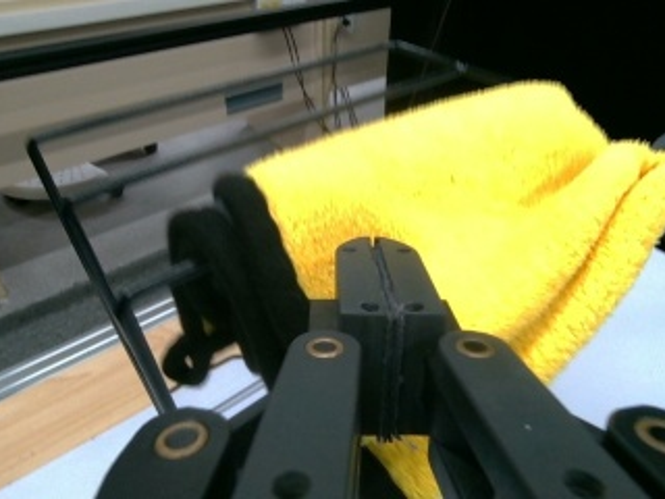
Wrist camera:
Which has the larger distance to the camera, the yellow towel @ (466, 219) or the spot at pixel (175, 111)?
the spot at pixel (175, 111)
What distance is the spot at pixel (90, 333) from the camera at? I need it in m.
1.187 metres
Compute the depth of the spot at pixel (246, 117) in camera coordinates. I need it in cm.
148.6 centimetres
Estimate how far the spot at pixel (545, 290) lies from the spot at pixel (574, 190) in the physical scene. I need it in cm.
3.7 centimetres
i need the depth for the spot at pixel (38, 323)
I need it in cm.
121.2 centimetres
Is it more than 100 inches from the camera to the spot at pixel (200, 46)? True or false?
false
